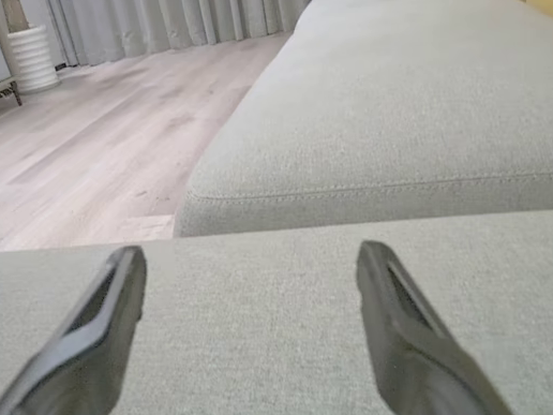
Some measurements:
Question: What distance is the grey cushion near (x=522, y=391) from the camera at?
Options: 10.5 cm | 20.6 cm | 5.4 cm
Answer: 20.6 cm

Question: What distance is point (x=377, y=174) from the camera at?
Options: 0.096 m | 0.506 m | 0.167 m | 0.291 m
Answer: 0.506 m

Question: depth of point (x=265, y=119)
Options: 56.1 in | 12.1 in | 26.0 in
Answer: 26.0 in

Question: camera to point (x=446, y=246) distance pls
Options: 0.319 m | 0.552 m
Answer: 0.319 m

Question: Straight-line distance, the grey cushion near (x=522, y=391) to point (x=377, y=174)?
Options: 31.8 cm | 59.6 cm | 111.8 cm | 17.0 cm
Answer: 31.8 cm

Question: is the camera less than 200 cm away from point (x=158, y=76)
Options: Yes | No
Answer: No

